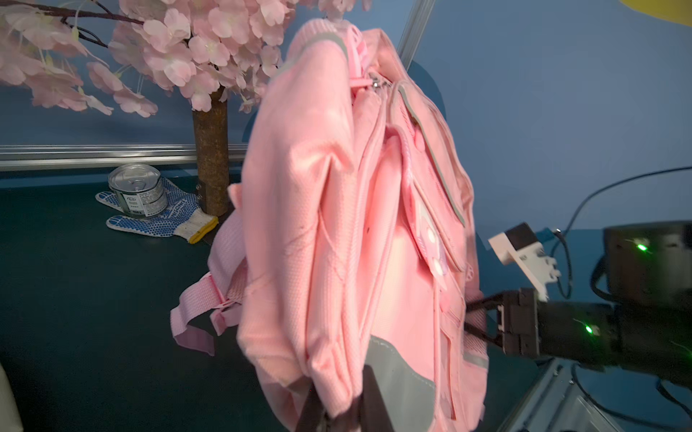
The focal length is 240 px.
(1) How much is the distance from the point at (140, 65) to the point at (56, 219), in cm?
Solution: Looks like 30.9 centimeters.
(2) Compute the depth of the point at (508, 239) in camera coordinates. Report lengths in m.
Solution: The depth is 0.305 meters.
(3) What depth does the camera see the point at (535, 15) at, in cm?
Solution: Roughly 43.8 centimeters.
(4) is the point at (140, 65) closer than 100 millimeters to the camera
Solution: No
